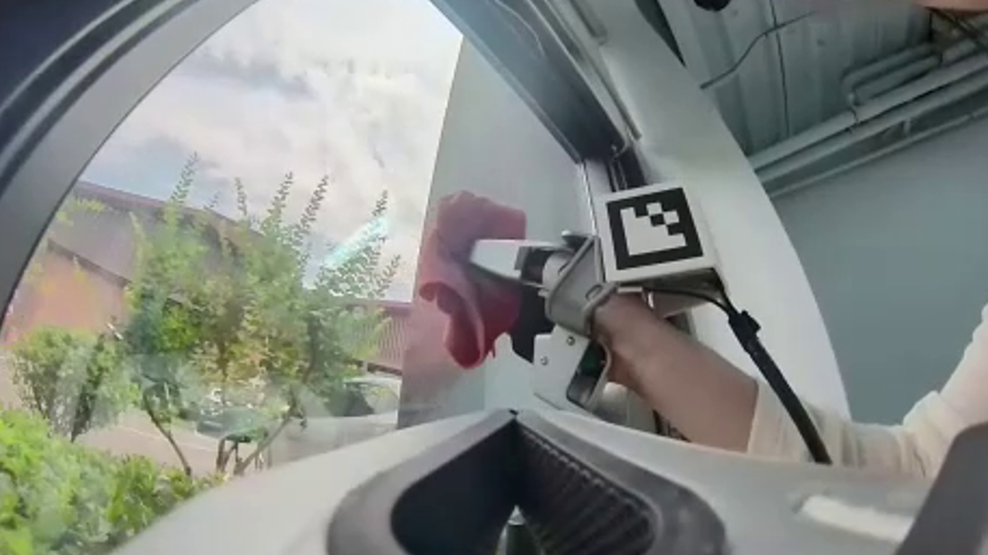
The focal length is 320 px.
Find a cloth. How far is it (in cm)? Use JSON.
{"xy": [478, 305], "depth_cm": 27.7}
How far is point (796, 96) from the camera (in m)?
1.551
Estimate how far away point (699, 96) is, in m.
0.721
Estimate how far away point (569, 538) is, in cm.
7.5
